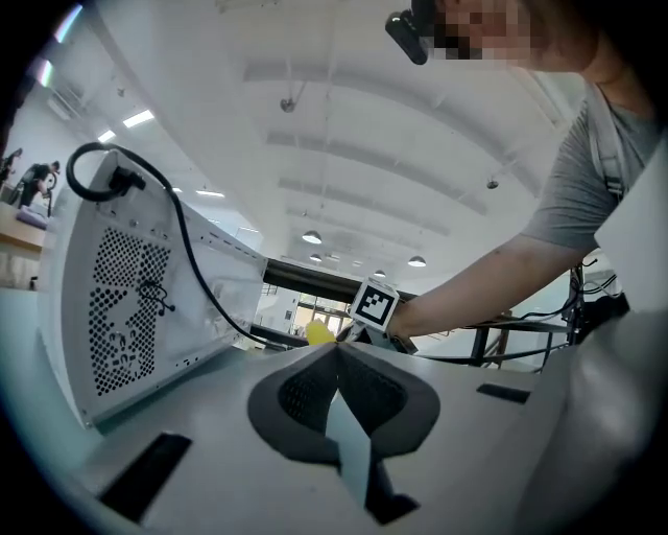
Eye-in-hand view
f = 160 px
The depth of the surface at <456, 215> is 3.5 m.
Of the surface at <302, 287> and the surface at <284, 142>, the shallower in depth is the surface at <302, 287>.
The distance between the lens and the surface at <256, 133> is 2.4 m.
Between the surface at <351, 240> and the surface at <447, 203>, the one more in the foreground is the surface at <447, 203>.
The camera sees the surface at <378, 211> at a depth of 4.3 m.
